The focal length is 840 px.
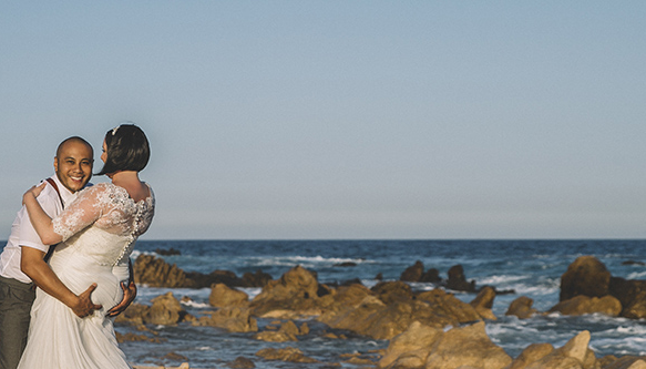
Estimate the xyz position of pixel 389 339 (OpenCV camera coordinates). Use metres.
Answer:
(1.47, 3.46, 18.86)

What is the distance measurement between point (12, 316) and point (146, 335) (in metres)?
12.9

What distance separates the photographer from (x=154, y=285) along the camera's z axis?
3576 cm

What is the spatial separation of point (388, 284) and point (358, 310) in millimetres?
6239

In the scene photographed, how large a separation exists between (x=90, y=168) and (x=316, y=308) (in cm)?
1963

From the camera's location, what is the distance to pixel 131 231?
4852 mm

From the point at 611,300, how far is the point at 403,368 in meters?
13.8

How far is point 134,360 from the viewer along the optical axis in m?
13.9

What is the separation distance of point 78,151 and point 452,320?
17.5m

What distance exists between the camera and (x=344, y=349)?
17.0m

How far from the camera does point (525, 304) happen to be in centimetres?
2629

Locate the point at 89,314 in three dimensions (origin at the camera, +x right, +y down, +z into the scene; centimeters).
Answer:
(-138, 77, 490)

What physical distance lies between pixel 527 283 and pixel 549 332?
809 inches

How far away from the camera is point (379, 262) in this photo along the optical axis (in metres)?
60.9

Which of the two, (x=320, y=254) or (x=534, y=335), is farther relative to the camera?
(x=320, y=254)

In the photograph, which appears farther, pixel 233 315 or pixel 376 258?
pixel 376 258

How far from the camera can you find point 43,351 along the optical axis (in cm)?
480

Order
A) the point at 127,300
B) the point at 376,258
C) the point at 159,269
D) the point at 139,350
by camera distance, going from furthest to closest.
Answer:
the point at 376,258
the point at 159,269
the point at 139,350
the point at 127,300

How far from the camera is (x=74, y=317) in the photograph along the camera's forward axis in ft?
15.9

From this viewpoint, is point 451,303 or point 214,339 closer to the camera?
point 214,339

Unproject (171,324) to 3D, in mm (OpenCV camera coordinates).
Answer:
(-3723, 3429, 20443)

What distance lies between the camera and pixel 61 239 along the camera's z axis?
461 centimetres

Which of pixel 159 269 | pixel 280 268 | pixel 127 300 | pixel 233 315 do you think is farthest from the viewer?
pixel 280 268
